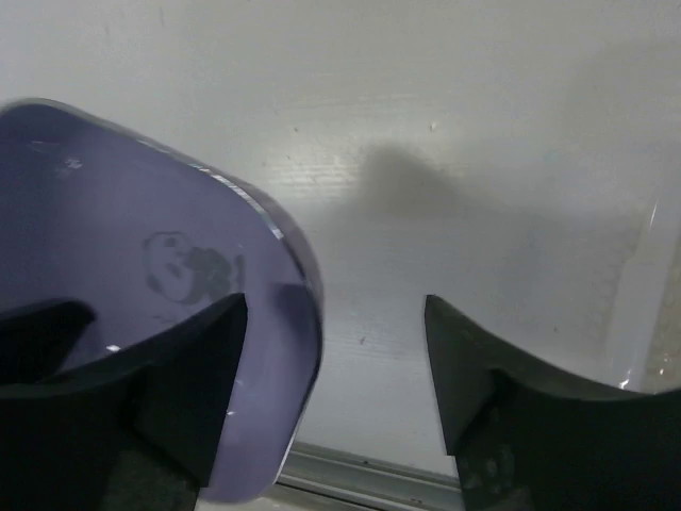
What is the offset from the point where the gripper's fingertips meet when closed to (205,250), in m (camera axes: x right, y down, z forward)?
(-0.057, -0.020, 0.032)

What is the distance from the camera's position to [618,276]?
277mm

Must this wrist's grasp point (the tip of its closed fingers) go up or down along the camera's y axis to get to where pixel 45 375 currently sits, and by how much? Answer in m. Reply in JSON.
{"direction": "down", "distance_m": 0.036}

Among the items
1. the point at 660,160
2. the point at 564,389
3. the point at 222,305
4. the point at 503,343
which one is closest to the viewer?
the point at 564,389

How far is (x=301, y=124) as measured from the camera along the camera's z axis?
1.102 ft

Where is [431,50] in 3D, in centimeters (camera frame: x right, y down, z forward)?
(5.8, -14.3, 29.4)

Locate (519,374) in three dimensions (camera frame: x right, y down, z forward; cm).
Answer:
(3.2, 2.3, 7.9)

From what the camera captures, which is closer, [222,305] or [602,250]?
[222,305]

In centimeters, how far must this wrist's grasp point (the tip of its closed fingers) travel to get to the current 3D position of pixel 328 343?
22.0

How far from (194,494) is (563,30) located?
0.31 metres

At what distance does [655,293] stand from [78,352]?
33.9cm

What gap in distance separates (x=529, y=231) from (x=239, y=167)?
0.24 meters

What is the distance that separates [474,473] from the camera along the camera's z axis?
0.09 m

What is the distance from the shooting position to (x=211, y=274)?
0.18m

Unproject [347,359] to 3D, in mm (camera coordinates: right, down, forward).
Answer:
(-2, 91, 358)

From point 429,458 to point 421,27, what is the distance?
336 millimetres

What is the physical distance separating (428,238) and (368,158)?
7.7cm

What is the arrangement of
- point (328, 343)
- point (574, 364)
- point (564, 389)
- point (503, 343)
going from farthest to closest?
point (328, 343)
point (574, 364)
point (503, 343)
point (564, 389)

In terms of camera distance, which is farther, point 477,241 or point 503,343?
point 477,241

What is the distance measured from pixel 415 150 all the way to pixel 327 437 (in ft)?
0.86

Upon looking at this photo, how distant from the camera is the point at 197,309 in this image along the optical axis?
0.619 feet

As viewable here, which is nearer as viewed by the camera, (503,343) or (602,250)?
(503,343)

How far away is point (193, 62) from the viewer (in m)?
0.36

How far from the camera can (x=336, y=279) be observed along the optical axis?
0.35 metres

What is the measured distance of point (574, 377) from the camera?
0.259 feet

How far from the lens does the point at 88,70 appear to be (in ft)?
1.32

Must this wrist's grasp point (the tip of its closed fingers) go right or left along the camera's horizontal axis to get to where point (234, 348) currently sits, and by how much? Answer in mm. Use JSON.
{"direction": "left", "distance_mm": 31}
